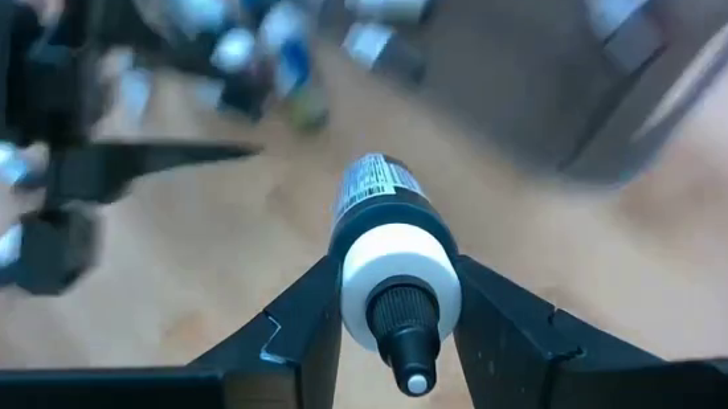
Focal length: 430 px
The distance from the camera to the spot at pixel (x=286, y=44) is 0.244m.
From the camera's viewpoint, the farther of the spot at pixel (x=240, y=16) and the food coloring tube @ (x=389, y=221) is the spot at pixel (x=240, y=16).
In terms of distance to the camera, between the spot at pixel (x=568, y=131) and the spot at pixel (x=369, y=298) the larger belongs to the spot at pixel (x=568, y=131).
